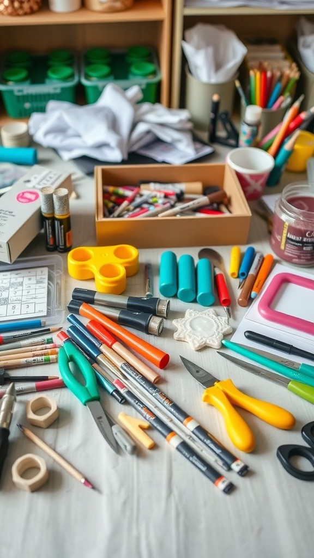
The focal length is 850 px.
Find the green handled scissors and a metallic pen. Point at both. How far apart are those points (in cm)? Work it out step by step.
Green handled scissors: pixel (86, 389), depth ≈ 108.1 cm
Metallic pen: pixel (124, 302), depth ≈ 119.3 cm
Gap across the image ≈ 11.7 cm
Depth gap = 119.3 - 108.1 = 11.2 cm
Total distance = √(gap across the image² + depth gap²) = √(11.7² + 11.2²) = 16.2 cm
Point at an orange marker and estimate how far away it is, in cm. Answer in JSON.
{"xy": [124, 334], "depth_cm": 115.1}
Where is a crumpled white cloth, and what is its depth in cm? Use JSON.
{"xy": [110, 126], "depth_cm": 147.7}
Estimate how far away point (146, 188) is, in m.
1.40
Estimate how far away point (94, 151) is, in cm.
147.5
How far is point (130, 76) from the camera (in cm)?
159.4
